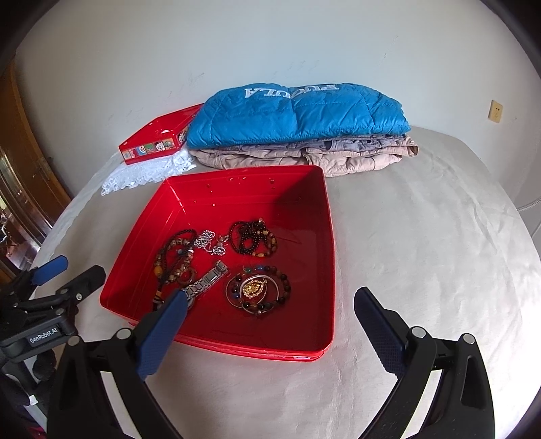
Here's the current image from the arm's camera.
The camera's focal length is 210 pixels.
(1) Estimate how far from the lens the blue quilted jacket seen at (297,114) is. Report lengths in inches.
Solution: 13.9 in
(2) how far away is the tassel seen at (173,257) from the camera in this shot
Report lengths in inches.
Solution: 11.1 in
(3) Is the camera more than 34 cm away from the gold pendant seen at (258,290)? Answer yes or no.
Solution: no
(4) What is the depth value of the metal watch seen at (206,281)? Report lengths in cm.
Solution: 24.9 cm
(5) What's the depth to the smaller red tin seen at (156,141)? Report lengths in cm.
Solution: 45.6 cm
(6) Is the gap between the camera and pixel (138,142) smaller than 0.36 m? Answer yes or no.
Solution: no
